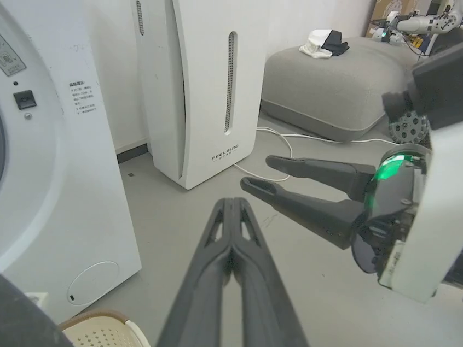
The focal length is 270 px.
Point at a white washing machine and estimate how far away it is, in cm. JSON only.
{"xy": [3, 159], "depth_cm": 35.9}
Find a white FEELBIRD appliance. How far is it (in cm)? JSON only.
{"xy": [200, 36], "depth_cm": 65.8}
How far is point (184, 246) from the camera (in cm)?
76.3
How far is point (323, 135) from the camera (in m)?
1.276
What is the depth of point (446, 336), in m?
0.602
